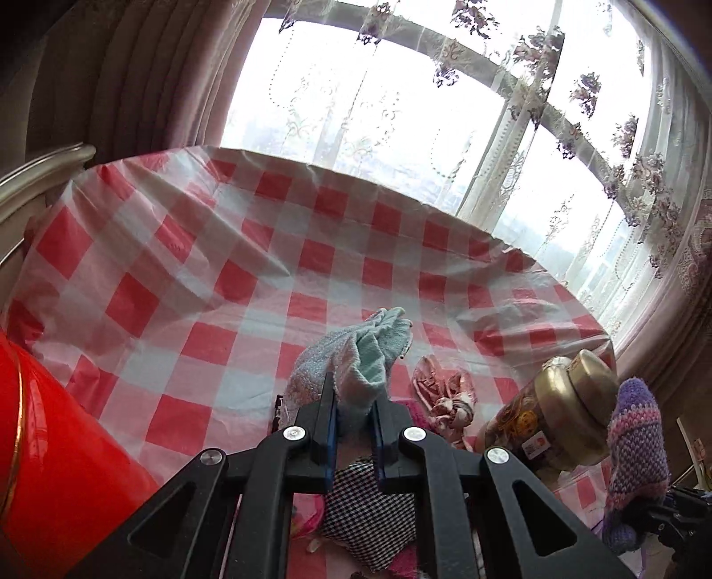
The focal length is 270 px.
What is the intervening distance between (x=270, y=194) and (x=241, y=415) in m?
0.374

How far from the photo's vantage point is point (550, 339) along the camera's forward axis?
41.2 cm

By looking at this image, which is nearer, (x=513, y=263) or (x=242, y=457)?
(x=242, y=457)

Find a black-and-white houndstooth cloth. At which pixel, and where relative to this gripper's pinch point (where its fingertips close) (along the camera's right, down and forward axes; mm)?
(370, 503), offset (15, 115, 39)

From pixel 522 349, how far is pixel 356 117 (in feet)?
1.881

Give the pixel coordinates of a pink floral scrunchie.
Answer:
(445, 397)

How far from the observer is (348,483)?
0.180 metres

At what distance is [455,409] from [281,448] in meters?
0.246

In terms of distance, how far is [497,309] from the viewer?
497 millimetres

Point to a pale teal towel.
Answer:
(356,356)

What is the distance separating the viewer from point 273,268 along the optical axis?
0.414m

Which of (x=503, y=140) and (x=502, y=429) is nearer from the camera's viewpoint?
(x=502, y=429)

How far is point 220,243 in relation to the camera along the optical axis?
35.0 cm

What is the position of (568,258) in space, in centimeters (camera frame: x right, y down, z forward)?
(69.8, -15.3, 66.5)

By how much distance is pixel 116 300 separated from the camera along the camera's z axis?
215mm

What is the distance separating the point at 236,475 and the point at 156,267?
29.0 cm

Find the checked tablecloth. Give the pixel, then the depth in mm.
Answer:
(223,276), 349 mm

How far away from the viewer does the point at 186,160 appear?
34.6 cm

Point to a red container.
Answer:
[49, 454]

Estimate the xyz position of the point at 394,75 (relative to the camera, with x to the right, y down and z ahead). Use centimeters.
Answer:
(9.1, -48.6, 42.2)

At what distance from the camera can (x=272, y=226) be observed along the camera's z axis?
0.440 m

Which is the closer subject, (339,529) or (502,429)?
(339,529)
